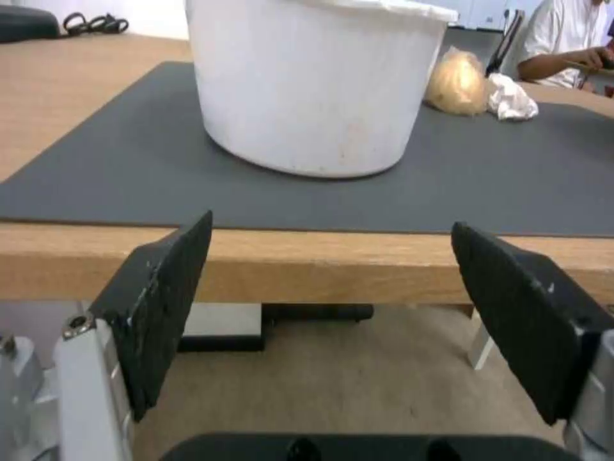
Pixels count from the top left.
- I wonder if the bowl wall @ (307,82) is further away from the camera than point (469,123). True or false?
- False
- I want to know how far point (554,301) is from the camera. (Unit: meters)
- 0.078 m
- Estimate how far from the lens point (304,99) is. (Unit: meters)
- 0.191 m
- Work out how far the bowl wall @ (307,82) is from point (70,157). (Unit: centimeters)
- 16.2 cm
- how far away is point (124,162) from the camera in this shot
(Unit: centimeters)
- 21.1 cm
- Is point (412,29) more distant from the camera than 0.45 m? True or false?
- False
